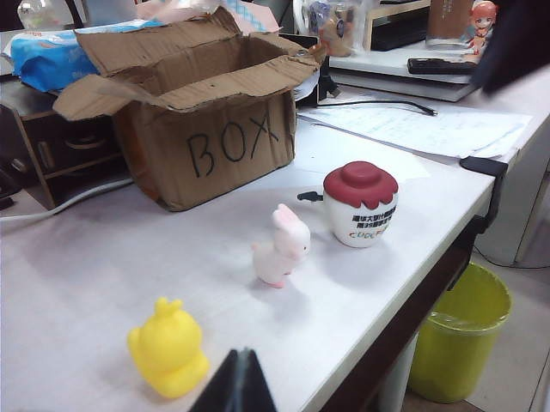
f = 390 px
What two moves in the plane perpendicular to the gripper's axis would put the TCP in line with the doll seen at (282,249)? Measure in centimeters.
Go 1 cm to the right and 9 cm down.

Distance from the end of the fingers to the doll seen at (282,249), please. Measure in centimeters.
The doll seen at (282,249) is 20 cm away.

